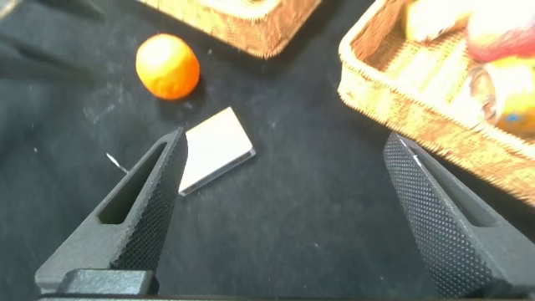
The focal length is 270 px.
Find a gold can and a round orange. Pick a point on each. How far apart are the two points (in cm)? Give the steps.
Gold can: at (500, 79), depth ~ 20.7 cm
Round orange: at (168, 68), depth ~ 31.0 cm
Offset across the image ~ 29.5 cm
Depth offset = 31.0 - 20.7 = 10.3 cm
Straight-line distance = sqrt(offset across the image**2 + depth offset**2) = sqrt(29.5**2 + 10.3**2) = 31.2 cm
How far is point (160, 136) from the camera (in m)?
0.348
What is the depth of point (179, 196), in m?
0.311
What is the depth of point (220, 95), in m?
0.352
